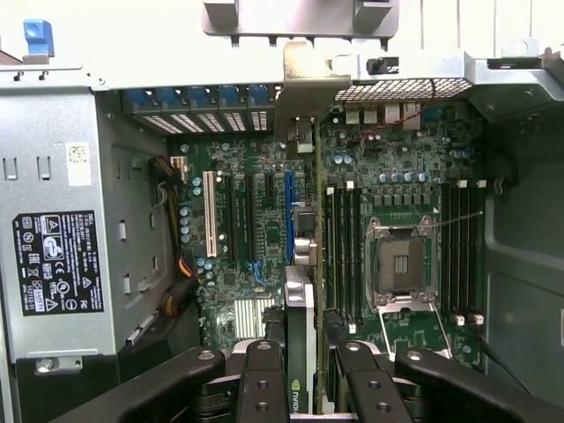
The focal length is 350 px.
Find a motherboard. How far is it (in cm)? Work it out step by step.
Pixel: (402, 196)
Endpoints: (180, 239), (477, 234)
Size in pixels = √((477 − 180)² + (239 − 234)²) = 297 px
Physical size ≈ 31.2 cm
Depth = focal length × physical size ÷ size in pixels = 350 × 31.2 ÷ 297 = 36.8 cm
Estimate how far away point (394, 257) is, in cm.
36.7
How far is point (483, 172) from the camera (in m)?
0.364
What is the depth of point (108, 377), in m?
0.219
